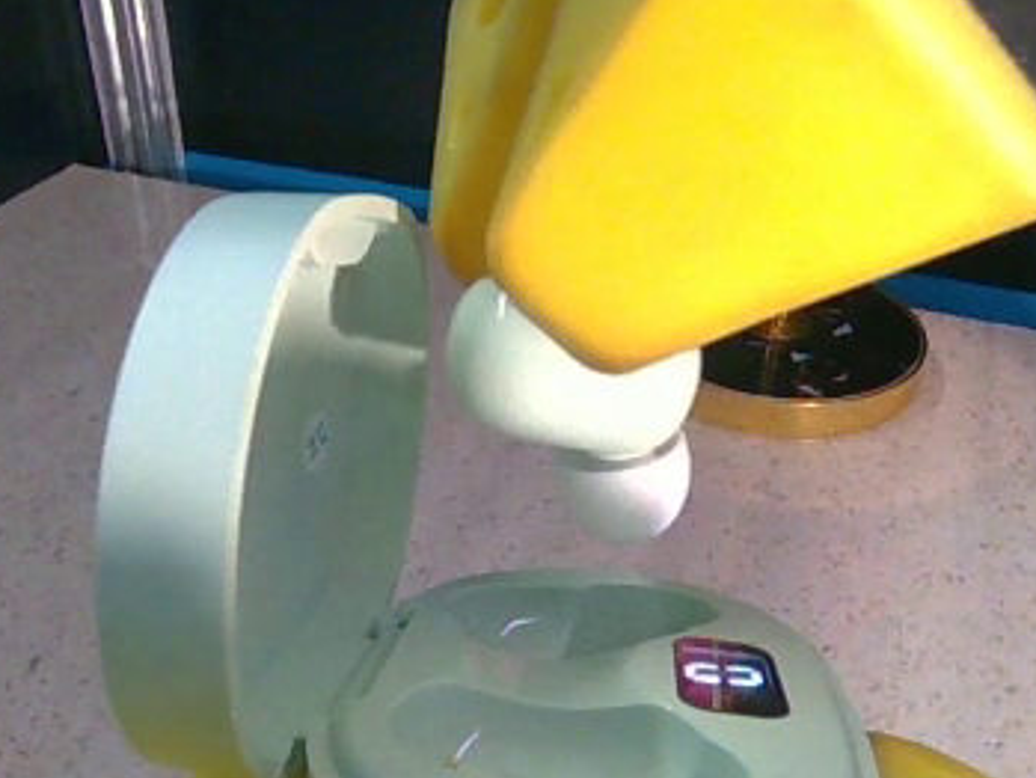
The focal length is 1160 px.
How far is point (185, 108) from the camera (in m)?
0.824
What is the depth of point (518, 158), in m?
0.084
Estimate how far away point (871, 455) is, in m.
0.534
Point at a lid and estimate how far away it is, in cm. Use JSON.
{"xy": [215, 651], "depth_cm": 6.1}
